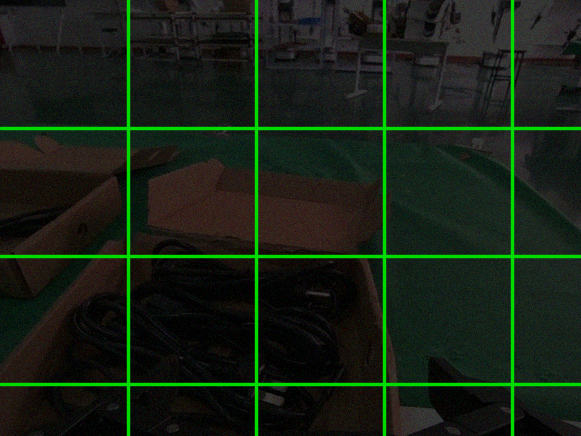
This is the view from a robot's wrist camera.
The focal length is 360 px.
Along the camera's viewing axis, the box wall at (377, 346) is 0.236 m out.
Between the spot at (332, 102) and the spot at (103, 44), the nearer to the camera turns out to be the spot at (332, 102).
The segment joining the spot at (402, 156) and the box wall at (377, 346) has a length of 0.478 m.
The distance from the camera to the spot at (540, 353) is 0.284 m.
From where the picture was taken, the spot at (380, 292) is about 0.347 m away.
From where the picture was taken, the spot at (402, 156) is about 0.646 m away.
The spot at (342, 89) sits 3.797 m from the camera.
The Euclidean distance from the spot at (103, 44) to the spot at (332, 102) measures 3.888 m.
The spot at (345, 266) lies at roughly 0.327 m from the camera.
